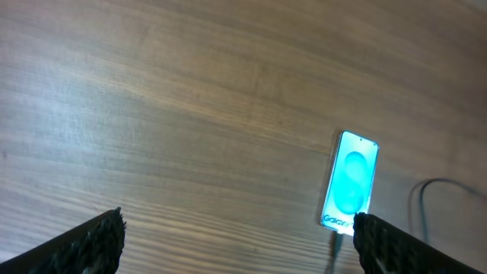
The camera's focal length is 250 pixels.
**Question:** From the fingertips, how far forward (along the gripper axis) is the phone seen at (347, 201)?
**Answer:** 212 millimeters

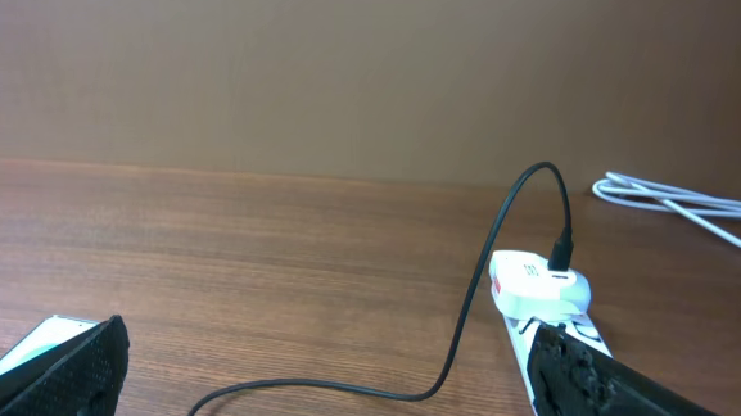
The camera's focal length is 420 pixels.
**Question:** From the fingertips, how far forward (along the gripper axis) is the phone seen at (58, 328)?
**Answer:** 187 millimeters

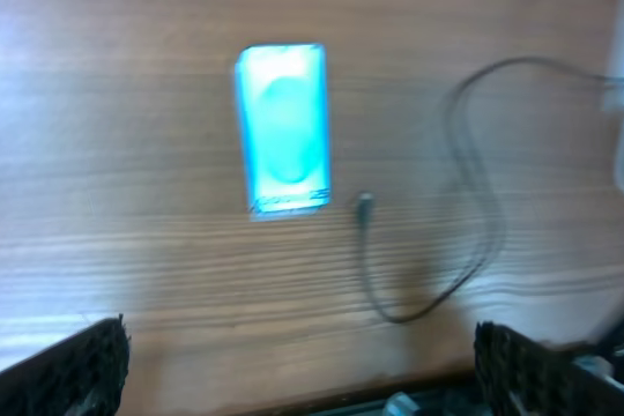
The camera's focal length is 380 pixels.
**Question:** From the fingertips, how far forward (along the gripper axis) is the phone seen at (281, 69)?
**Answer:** 269 millimeters

